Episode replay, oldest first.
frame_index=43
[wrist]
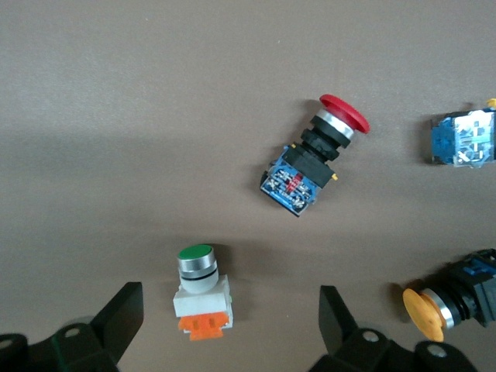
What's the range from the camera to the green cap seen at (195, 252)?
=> About 218 millimetres from the camera.
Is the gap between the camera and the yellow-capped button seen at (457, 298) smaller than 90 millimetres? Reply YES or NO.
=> NO
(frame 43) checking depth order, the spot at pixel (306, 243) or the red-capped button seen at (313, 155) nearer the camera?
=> The red-capped button seen at (313, 155), by the look of it.
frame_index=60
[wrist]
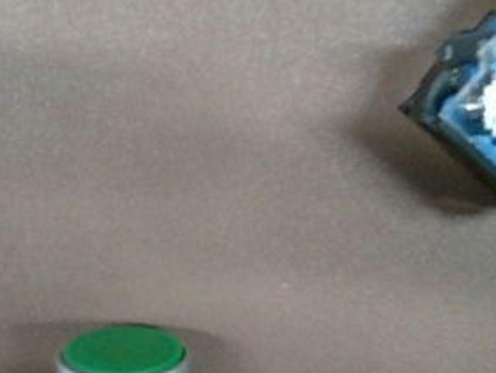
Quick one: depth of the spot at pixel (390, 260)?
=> 145 millimetres from the camera.
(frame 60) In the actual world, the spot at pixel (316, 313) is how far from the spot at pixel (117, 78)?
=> The distance is about 64 millimetres.
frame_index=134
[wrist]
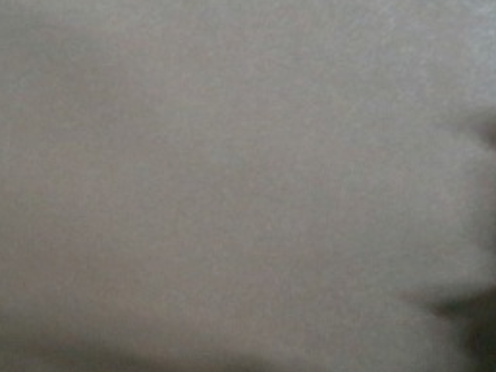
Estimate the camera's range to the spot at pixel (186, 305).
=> It's 162 millimetres away.
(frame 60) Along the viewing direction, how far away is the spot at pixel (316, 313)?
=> 146 millimetres or so.
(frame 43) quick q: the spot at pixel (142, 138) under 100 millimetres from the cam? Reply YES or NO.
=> NO
